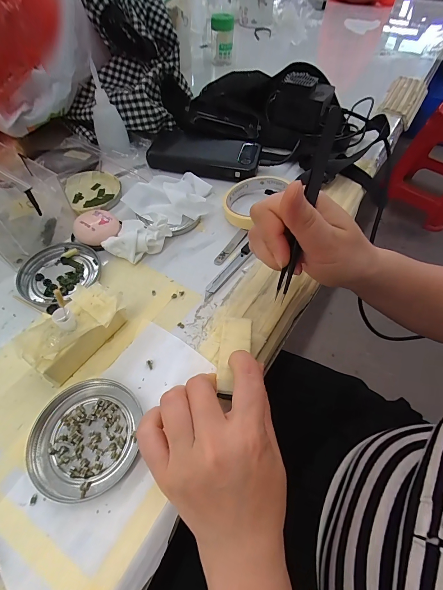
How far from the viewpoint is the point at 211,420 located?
0.573ft

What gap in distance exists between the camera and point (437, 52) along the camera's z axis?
2.560 feet

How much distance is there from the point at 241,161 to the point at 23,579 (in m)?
0.44

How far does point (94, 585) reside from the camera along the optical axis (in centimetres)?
17.1

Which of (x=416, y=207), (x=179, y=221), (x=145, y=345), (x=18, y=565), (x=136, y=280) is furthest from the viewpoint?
(x=416, y=207)

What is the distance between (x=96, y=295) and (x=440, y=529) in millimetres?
283

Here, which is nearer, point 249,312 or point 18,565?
point 18,565

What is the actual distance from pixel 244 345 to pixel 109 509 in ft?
0.48

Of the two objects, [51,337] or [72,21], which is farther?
[72,21]

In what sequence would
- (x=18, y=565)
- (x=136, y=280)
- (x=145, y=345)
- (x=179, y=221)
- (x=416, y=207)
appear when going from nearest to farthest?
(x=18, y=565) → (x=145, y=345) → (x=136, y=280) → (x=179, y=221) → (x=416, y=207)

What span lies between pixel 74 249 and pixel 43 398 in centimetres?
15.9

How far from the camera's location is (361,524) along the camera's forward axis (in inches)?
9.34

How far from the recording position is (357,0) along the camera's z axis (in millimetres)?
1084

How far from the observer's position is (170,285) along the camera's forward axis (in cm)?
29.9

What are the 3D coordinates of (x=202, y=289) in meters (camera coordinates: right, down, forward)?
(-0.019, -0.006, 0.297)

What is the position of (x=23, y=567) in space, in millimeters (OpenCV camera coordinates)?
(-120, 166, 174)

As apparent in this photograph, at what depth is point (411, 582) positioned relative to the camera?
0.16 meters

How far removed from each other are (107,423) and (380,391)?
108.4 centimetres

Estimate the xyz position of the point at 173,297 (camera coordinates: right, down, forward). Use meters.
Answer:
(-0.049, 0.002, 0.290)

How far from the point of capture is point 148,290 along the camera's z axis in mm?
294

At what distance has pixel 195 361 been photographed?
0.830ft

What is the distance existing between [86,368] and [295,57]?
1.25m

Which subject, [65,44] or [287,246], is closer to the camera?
[287,246]
